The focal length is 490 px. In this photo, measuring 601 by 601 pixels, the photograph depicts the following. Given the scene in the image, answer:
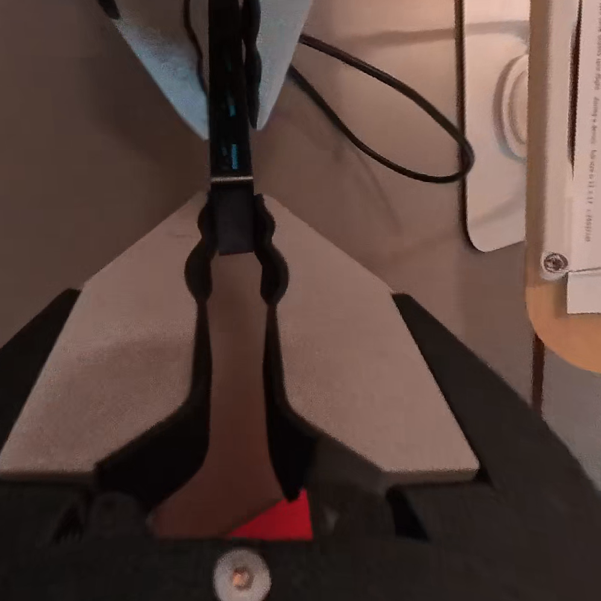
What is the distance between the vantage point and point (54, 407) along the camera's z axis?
70mm

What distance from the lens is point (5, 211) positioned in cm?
18.9

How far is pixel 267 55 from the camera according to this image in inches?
6.36

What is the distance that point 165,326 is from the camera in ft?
0.282

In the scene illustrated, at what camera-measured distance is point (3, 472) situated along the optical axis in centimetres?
6.2

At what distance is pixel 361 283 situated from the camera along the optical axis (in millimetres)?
101

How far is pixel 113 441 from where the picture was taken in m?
0.067

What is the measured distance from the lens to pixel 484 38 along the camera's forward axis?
0.371m
